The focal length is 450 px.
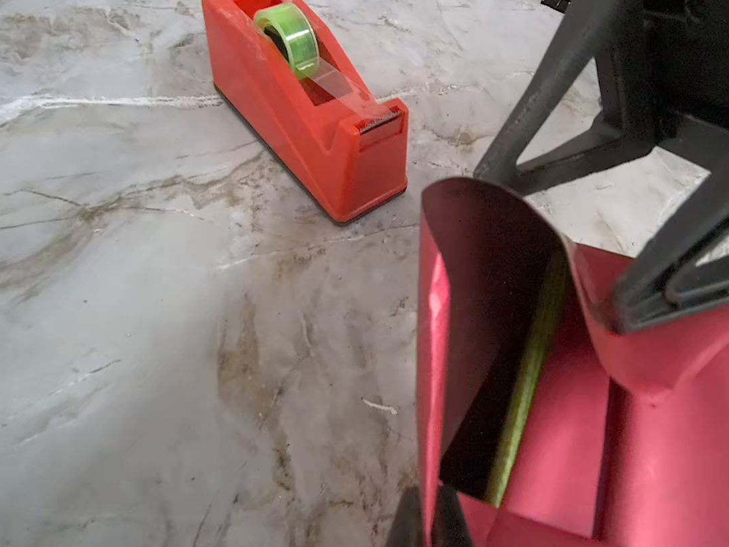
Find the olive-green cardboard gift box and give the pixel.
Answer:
(530, 380)

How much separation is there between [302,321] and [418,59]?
0.27 meters

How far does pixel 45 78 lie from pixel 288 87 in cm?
18.1

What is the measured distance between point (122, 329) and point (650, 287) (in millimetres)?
241

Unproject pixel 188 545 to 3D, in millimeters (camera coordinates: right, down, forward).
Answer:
(-70, 104, 202)

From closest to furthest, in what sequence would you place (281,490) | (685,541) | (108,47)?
(685,541) → (281,490) → (108,47)

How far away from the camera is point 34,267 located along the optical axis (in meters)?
0.26

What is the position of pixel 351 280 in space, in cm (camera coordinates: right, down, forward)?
(-0.5, 0.4, 27.5)

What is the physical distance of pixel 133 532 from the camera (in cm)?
20.4

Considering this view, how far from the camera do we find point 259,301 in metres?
0.26

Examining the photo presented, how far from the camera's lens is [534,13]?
0.48 meters

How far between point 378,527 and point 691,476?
0.445ft

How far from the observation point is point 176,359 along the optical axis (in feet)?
0.80

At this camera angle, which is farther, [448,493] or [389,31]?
[389,31]

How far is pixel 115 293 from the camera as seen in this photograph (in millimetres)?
259

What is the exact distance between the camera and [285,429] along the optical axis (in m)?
0.23

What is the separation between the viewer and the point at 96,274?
263 mm
